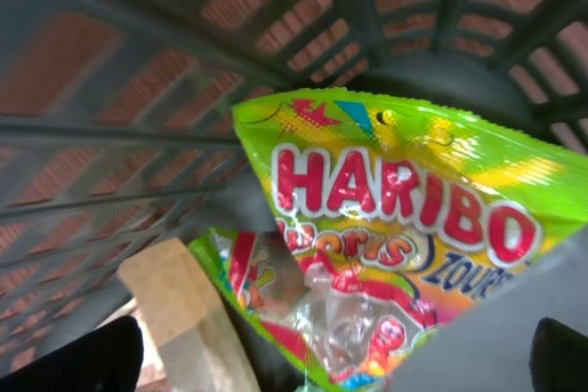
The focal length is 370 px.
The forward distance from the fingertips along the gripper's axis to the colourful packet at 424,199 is 4.9 centimeters.
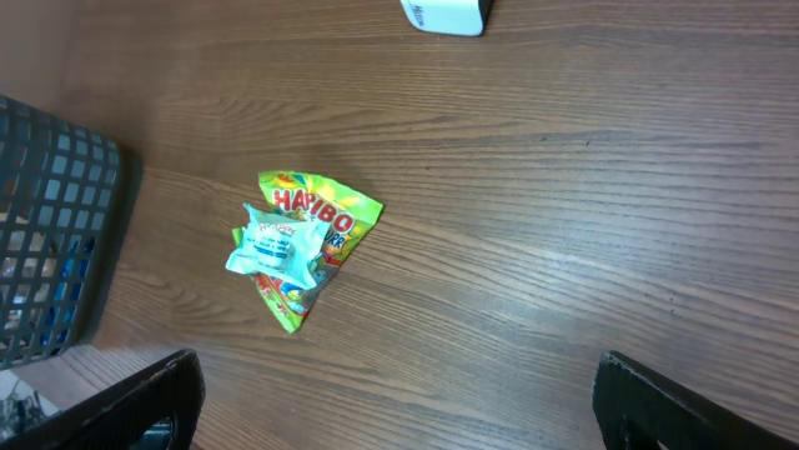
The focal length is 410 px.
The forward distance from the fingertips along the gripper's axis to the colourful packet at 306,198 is 34.7 centimeters.
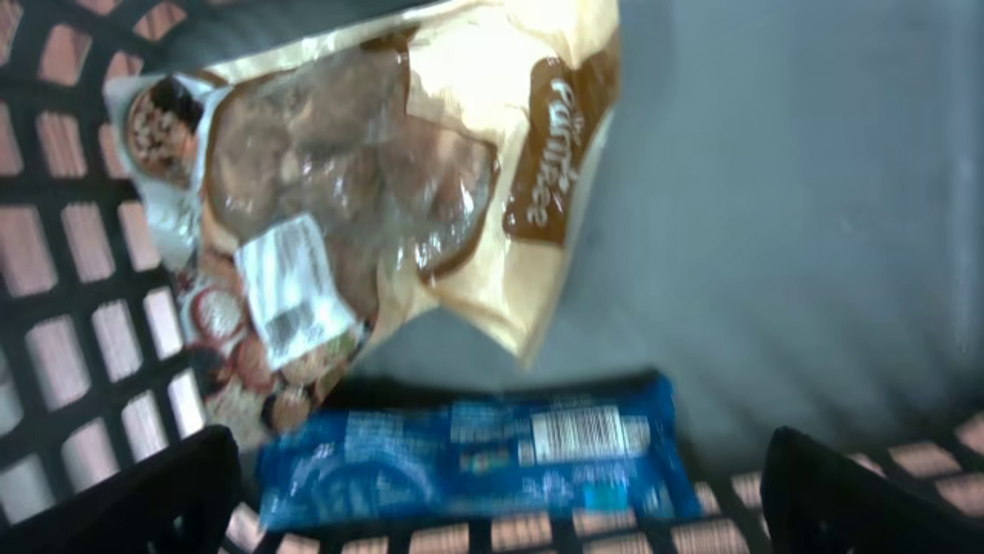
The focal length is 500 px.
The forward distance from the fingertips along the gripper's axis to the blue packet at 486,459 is 8.2 centimeters.
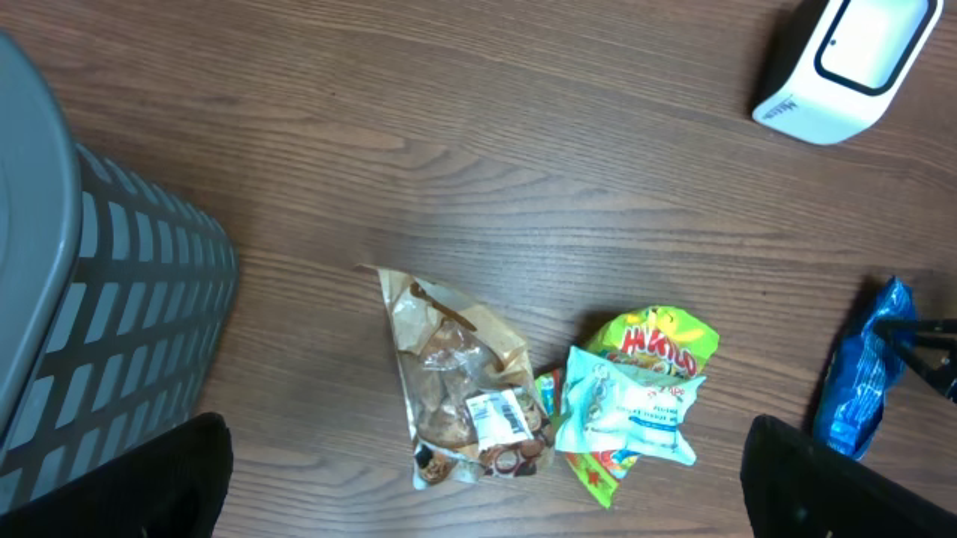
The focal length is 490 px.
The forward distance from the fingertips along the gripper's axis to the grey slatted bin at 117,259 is 10.9 centimeters.
